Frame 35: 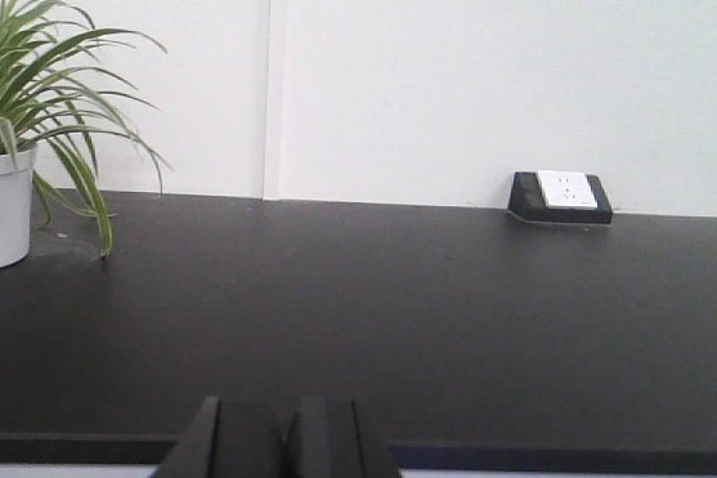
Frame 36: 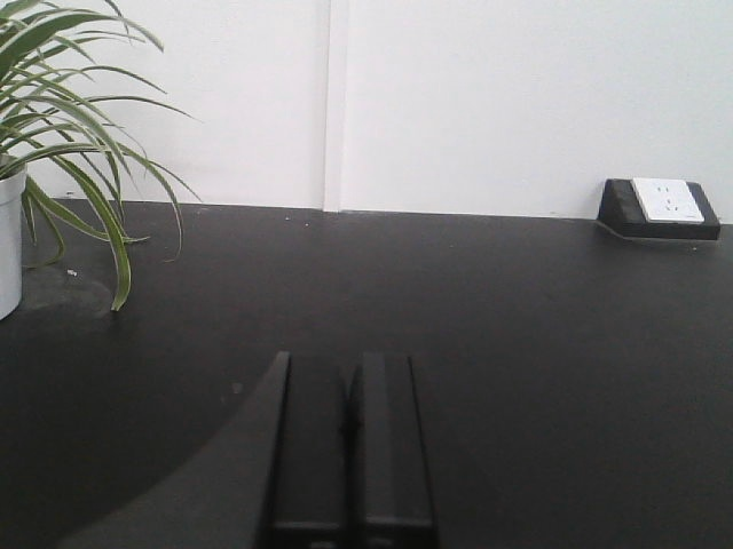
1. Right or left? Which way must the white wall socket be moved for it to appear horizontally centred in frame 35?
Left
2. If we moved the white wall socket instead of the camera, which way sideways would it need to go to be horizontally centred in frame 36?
Left
